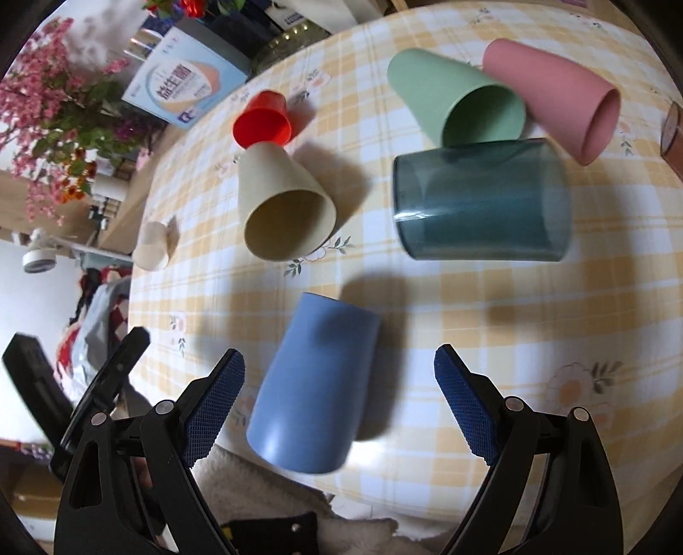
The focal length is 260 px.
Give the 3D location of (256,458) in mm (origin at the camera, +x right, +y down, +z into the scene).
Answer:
(-83, 181, 222)

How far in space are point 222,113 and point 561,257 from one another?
54.1 centimetres

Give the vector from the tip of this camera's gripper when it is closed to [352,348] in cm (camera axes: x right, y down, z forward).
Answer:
(0.7, -0.1, 1.4)

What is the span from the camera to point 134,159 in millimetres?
875

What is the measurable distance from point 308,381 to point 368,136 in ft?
0.676

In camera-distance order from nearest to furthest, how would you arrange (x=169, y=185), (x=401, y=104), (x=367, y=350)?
1. (x=367, y=350)
2. (x=401, y=104)
3. (x=169, y=185)

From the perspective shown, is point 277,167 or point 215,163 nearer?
point 277,167

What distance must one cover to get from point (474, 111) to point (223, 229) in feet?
0.956

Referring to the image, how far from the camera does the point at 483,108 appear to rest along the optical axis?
5.55 inches

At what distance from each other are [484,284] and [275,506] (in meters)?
0.300

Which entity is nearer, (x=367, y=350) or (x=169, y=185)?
(x=367, y=350)

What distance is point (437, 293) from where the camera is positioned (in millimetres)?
165

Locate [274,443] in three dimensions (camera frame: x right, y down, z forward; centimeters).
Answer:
(-3.3, 8.5, 12.0)

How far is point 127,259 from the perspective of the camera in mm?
1422

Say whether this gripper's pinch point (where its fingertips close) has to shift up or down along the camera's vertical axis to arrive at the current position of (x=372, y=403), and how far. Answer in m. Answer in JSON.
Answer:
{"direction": "down", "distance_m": 0.048}

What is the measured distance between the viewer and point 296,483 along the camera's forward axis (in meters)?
0.242

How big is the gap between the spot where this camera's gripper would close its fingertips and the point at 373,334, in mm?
36

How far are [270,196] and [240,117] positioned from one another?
0.152m

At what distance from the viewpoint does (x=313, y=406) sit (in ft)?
0.415

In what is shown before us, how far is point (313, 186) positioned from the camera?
0.174m

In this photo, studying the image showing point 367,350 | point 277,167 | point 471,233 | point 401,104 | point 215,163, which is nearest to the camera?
point 471,233

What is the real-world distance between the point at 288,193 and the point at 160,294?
0.988 feet

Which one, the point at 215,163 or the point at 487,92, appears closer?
the point at 487,92

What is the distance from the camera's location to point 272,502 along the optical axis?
212 millimetres

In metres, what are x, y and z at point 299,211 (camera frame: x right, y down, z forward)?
(-0.034, -0.065, 0.228)

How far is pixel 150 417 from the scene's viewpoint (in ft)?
0.198

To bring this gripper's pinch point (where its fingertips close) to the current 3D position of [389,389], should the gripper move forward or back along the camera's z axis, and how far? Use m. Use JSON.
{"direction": "forward", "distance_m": 0.041}
